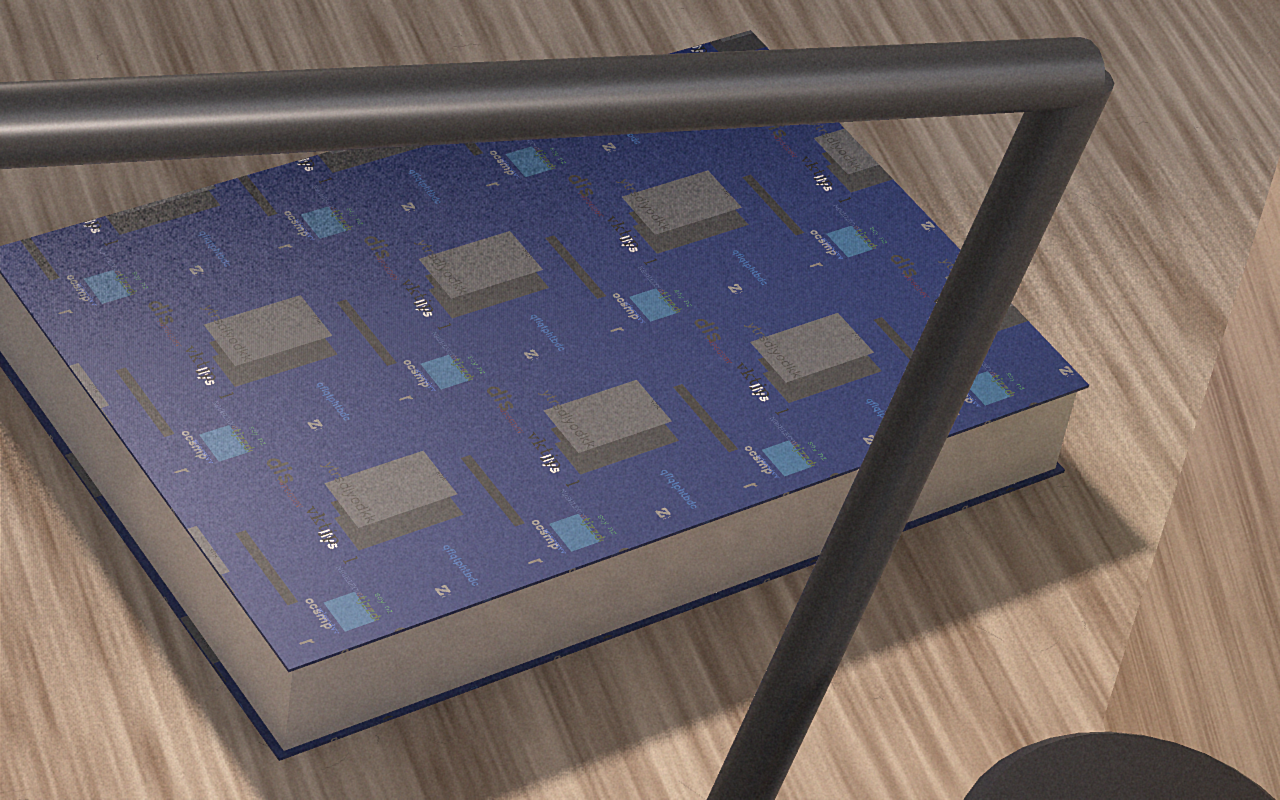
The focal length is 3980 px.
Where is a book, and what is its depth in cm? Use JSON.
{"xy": [496, 396], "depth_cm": 94.7}
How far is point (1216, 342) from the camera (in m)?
1.044
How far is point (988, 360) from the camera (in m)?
0.980
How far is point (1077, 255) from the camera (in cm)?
106.2
